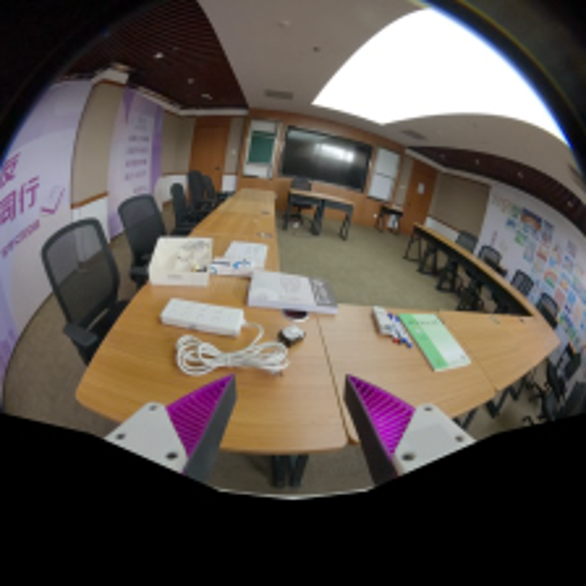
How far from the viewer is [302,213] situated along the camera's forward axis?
5284 millimetres

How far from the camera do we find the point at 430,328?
722mm

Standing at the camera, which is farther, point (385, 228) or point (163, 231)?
point (385, 228)

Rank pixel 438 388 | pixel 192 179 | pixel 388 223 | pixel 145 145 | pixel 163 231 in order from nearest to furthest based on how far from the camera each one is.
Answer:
pixel 438 388, pixel 163 231, pixel 192 179, pixel 145 145, pixel 388 223

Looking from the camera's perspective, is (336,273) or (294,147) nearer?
(336,273)

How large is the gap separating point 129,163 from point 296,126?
12.417 ft

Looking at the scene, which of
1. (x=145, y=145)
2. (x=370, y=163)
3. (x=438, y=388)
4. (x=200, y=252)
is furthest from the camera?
(x=370, y=163)

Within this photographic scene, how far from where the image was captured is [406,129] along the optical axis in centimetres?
326.1

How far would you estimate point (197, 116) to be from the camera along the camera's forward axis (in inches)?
152.97

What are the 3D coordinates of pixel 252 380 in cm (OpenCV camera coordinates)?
(-8.6, 18.7, 45.4)

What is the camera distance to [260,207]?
6.521 ft

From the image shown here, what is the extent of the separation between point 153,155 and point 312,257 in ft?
11.924

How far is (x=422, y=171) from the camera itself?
5242mm

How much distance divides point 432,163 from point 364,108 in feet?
12.568

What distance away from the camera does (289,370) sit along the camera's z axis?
49.7 cm

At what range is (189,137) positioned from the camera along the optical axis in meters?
4.156

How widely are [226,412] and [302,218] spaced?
4.845 m

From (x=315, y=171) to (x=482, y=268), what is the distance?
4.307 m

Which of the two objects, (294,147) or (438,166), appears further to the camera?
(438,166)

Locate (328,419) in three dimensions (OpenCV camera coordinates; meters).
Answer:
(0.069, 0.252, 0.398)

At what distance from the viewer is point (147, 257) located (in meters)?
1.169

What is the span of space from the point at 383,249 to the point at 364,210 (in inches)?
77.40

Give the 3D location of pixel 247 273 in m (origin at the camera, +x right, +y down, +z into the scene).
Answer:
(-0.169, -0.069, 0.827)
